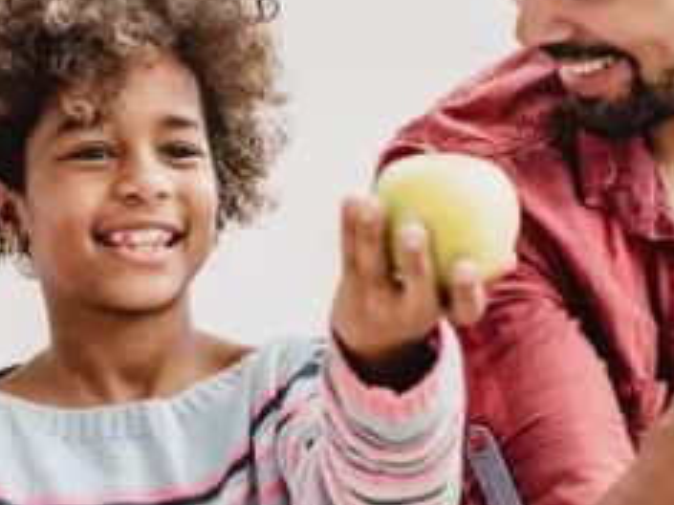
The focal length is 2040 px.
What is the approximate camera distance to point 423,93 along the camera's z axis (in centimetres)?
206

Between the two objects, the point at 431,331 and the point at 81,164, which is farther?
the point at 81,164

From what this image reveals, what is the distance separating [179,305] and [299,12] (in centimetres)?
63

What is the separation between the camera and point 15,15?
5.03 feet

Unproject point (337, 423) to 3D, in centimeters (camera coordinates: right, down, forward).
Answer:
(0, 10, 119)

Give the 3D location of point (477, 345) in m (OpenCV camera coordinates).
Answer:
(0.10, 0.06, 1.41)

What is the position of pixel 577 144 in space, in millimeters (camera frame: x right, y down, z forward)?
(173, -78, 1490)

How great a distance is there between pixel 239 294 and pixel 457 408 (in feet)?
2.61

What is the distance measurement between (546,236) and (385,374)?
32cm

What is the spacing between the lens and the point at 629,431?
1.46m

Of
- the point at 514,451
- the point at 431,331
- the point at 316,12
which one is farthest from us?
the point at 316,12

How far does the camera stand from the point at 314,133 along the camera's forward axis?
2.03 meters

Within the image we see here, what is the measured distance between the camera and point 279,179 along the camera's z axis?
6.54 feet

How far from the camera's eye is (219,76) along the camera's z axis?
1.53 meters

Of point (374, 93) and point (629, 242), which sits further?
point (374, 93)

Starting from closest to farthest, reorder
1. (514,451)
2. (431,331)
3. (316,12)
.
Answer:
(431,331) < (514,451) < (316,12)

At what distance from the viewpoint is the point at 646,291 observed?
1.47 m

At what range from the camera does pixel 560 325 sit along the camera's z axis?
1391mm

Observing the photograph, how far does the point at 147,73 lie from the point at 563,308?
1.11 feet

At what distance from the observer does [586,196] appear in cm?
147

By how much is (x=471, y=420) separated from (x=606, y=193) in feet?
0.64

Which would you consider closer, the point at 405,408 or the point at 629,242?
the point at 405,408

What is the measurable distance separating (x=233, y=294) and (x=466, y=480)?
0.52 meters
